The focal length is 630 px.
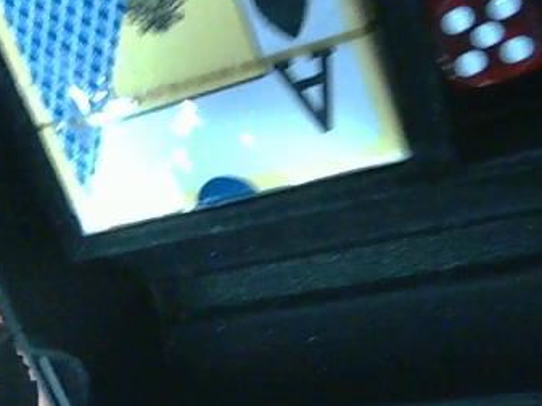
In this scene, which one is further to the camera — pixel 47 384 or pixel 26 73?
pixel 47 384

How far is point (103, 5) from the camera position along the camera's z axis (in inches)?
4.02

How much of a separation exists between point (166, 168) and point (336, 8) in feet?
0.137

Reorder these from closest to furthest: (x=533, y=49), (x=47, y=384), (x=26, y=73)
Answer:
(x=533, y=49) < (x=26, y=73) < (x=47, y=384)

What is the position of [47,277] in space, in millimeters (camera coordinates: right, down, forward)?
(-43, 14, 125)

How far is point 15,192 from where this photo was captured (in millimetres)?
120

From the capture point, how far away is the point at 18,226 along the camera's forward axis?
121mm

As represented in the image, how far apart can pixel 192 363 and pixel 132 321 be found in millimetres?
18

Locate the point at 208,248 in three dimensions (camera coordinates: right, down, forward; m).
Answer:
(-0.013, 0.009, 0.137)

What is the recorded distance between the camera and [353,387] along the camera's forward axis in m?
0.134

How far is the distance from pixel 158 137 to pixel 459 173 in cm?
5.1

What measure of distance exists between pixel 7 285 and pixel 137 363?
3.7 cm

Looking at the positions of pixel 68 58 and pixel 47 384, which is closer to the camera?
pixel 68 58

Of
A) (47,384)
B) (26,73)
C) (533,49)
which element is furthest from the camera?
(47,384)

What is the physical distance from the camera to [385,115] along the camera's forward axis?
0.097 meters

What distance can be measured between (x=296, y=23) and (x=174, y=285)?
7.4 cm

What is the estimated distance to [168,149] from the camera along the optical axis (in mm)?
110

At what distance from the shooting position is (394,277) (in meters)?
0.130

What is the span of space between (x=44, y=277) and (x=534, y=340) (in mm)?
96

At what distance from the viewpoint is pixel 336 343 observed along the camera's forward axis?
5.46 inches

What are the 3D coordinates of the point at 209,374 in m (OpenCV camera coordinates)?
(-0.014, 0.039, 0.150)

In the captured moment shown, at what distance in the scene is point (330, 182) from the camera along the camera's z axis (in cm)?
10.6
